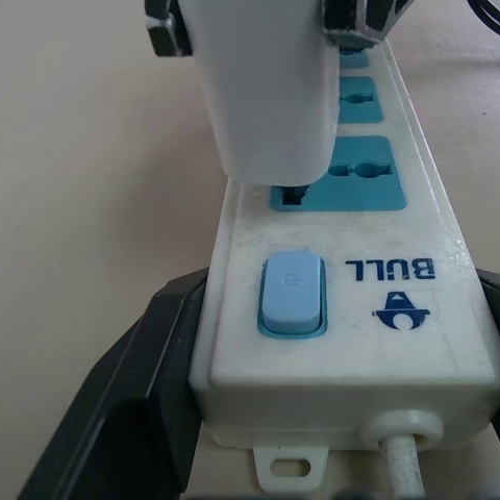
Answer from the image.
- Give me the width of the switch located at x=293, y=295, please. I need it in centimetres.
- 1.2 centimetres
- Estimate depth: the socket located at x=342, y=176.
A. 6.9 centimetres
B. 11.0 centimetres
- B
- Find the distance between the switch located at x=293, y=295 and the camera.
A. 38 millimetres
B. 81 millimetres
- B
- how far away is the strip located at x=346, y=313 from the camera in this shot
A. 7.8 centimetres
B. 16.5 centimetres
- A
